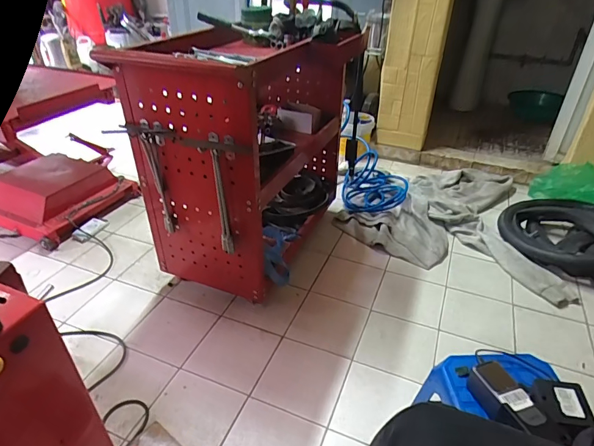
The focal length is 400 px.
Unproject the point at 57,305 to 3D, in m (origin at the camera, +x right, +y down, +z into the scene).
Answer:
(-0.740, 0.253, 1.241)

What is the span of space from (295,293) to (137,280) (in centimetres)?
54.2

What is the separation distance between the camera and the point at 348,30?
1.08 metres

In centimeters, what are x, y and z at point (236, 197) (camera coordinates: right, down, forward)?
(-15.1, -6.5, 100.6)

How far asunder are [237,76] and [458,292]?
996 mm

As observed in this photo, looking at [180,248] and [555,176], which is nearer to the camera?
[180,248]

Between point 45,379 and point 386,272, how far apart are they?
1.02 metres

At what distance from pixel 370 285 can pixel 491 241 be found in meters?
0.55

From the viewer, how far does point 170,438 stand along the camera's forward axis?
89.6 cm

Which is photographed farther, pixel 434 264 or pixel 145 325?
pixel 434 264

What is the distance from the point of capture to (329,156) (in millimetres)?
1683

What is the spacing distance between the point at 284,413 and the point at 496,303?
0.79m

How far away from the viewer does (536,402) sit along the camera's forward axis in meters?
0.66

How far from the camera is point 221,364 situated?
107.0 centimetres

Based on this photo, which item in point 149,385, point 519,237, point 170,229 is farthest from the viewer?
point 519,237

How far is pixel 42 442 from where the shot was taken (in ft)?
2.63

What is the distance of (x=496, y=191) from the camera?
192.3 cm

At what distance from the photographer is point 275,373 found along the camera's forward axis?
1.04 meters

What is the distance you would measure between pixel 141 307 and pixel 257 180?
0.59 metres

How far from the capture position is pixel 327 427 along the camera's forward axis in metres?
0.92

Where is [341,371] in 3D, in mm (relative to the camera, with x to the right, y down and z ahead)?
(117, 390, 1056)

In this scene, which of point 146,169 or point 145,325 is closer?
point 146,169

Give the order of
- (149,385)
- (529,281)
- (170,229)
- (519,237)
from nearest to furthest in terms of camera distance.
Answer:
(149,385) < (170,229) < (529,281) < (519,237)
